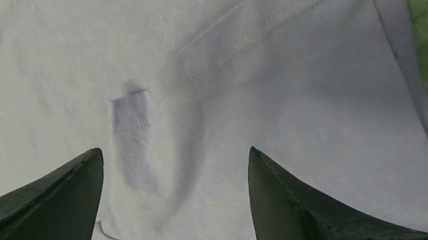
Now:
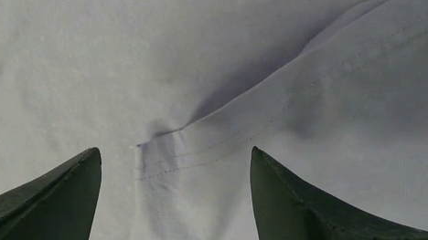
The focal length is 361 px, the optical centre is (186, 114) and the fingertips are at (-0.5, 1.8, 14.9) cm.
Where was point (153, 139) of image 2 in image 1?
[126, 97]
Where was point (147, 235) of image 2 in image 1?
[122, 187]
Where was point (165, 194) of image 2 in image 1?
[137, 148]
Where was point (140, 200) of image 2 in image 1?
[115, 153]
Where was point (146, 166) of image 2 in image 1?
[119, 121]
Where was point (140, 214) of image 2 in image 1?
[115, 167]
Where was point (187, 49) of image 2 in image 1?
[152, 12]
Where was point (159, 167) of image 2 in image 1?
[131, 122]
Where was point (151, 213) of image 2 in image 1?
[124, 165]
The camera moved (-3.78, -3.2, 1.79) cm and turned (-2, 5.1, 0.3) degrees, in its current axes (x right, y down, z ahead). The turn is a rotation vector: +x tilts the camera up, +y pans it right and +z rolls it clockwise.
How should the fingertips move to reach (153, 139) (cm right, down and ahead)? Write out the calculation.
In image 1: (126, 97)
Lens distortion: small
Corrected for the turn = (126, 97) rotated by (2, -5.1, -0.3) degrees = (92, 84)
Disparity in x = 92 − 153 = -61 px
Pixels from centre = 92 − 186 = -94 px
Depth = (focal length × move right − pixels from centre × move ahead) / disparity = (361 × (-3.78) − (-94) × 1.79) / (-61) = (-1364.58 − (-168.26)) / (-61) = -1196.32 / (-61) = 19.6 cm
Right of the camera = (x − centre x) × depth / focal length = (153 − 186) × 19.6 / 361 = -1.8 cm
Down from the camera = (y − centre y) × depth / focal length = (139 − 114) × 19.6 / 361 = 1.4 cm
From the fingertips = (right, down, depth) − fingertips = (-1.8, 1.4, 19.6) − (-0.5, 1.8, 14.9) = (-1.3, -0.4, 4.7) cm
If I closed now, would that point be between the fingertips? no
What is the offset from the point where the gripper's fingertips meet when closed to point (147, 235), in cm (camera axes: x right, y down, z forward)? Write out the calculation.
In image 1: (122, 187)
Lens distortion: small
Corrected for the turn = (122, 187) rotated by (2, -5.1, -0.3) degrees = (89, 176)
Disparity in y = 176 − 235 = -59 px
Pixels from centre = 176 − 114 = 62 px
Depth = (focal length × move down − pixels from centre × move ahead) / disparity = (361 × (-3.2) − 62 × 1.79) / (-59) = (-1155.2 − 110.98) / (-59) = -1266.18 / (-59) = 21.5 cm
Right of the camera = (x − centre x) × depth / focal length = (147 − 186) × 21.5 / 361 = -2.3 cm
Down from the camera = (y − centre y) × depth / focal length = (235 − 114) × 21.5 / 361 = 7.2 cm
From the fingertips = (right, down, depth) − fingertips = (-2.3, 7.2, 21.5) − (-0.5, 1.8, 14.9) = (-1.8, 5.4, 6.6) cm
If I closed now, would that point be between the fingertips? no
